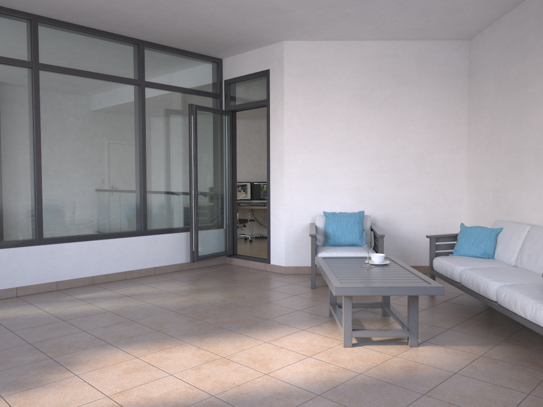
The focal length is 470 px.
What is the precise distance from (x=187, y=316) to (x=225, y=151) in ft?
9.83

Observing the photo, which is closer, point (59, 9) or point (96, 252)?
point (59, 9)

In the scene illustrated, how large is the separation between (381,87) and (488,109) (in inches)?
49.7

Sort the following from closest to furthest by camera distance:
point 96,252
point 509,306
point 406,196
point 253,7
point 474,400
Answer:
point 474,400 → point 509,306 → point 253,7 → point 96,252 → point 406,196

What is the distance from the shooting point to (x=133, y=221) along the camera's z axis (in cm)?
575

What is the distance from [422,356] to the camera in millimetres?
3089

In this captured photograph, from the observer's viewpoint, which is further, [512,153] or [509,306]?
[512,153]

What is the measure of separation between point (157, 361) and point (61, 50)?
3.71 meters

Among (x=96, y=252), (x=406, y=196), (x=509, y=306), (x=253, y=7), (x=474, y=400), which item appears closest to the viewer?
(x=474, y=400)

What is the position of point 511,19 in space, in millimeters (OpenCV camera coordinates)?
(2449, -1871, 4789)

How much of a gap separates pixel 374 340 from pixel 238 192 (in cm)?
742

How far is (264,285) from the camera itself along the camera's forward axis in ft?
17.2

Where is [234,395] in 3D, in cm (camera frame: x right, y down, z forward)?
(-20, 103, 253)

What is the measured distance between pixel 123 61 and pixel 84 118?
868mm

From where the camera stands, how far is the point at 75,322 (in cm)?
388

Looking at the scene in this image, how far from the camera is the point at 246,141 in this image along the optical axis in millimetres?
10666

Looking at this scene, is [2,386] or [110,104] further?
[110,104]

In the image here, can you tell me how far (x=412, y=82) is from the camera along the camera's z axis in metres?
5.82

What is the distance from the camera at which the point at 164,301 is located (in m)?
4.58

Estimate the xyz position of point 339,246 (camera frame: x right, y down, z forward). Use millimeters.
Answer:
(776, 490, 5400)

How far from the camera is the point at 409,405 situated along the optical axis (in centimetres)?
241

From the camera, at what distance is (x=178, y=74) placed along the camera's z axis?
20.2 ft

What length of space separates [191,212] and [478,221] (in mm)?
3509
